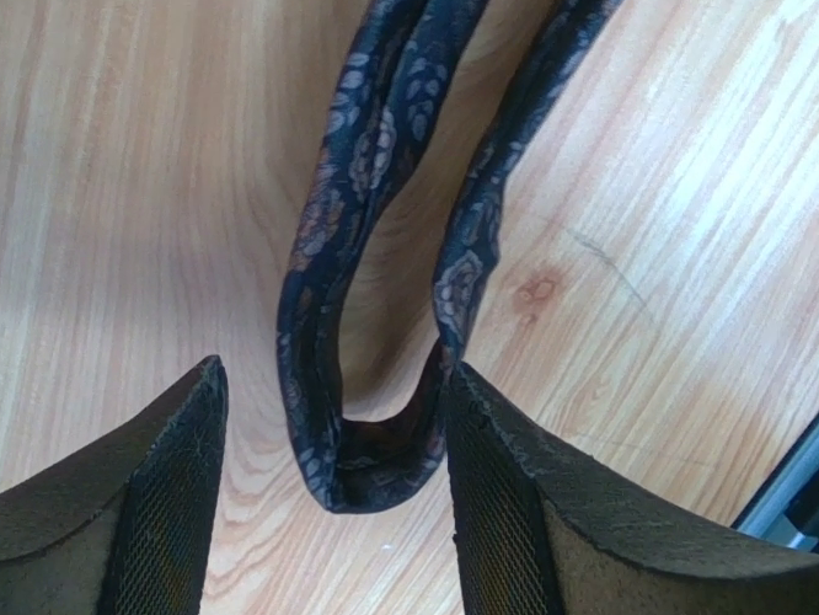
Give me the fingertip distance to the patterned fabric at pixel x=369, y=460. (in millimeters) A rough figure will do. Say it as you would aloud.
Fifty-four millimetres
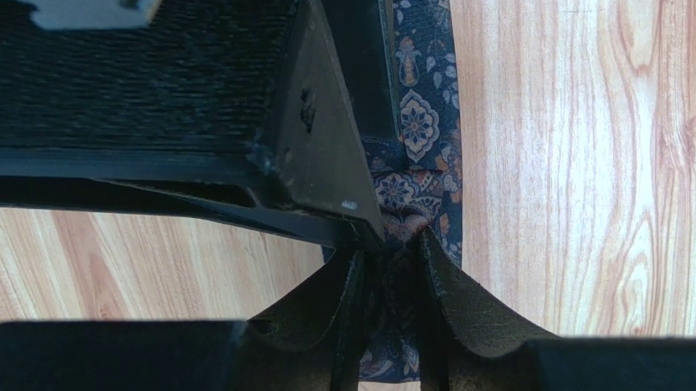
Give me the fingertip distance to the patterned fabric at pixel x=415, y=163. (in millimeters) A rough figure will do. Say it as you would aloud.
Twenty-five millimetres
